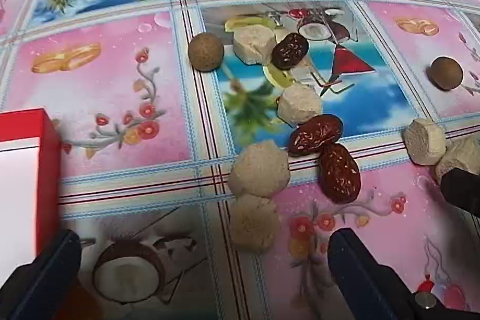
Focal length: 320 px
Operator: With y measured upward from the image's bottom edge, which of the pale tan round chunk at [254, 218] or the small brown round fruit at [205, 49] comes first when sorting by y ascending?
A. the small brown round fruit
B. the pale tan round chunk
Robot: B.
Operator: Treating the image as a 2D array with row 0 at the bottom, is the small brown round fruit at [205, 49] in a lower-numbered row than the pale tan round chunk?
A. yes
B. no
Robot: B.
